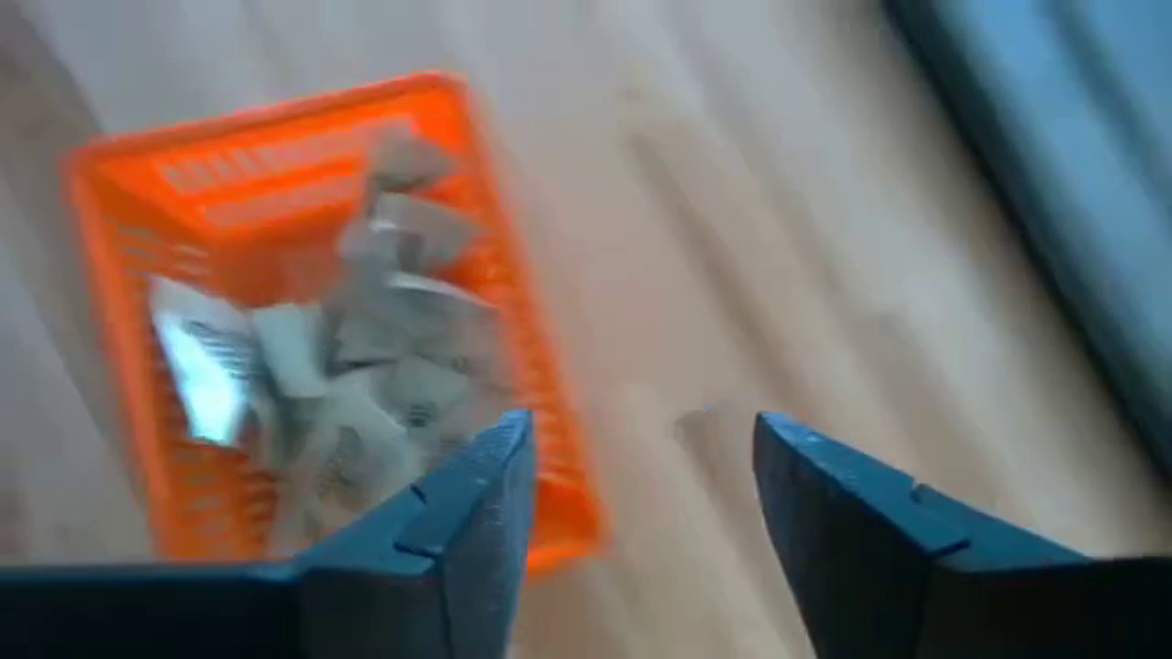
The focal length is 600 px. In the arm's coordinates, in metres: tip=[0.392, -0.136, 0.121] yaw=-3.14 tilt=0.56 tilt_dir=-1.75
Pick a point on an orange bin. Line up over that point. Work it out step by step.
Orange bin: at (217, 198)
Spot straight below the gripper: (584, 439)
Offset right in the image ~ -0.128 m
Offset up in the image ~ 0.077 m
Image right, in the arm's axes = (cos(yaw), sin(yaw)) = (cos(-3.14), sin(-3.14)) = (-1.000, -0.002)
Image up, in the arm's axes = (-sin(yaw), cos(yaw)) = (0.002, -1.000)
Move = offset right * image right + offset up * image up = -0.128 * (-1.000, -0.002) + 0.077 * (0.002, -1.000) = (0.128, -0.077) m
Target = tip + move = (0.392, -0.136) + (0.128, -0.077) = (0.520, -0.213) m
Length of the move = sqrt(0.128**2 + (-0.077)**2) = 0.149 m
Lined up to begin with (within 0.02 m)? 0.149 >= 0.02, so no
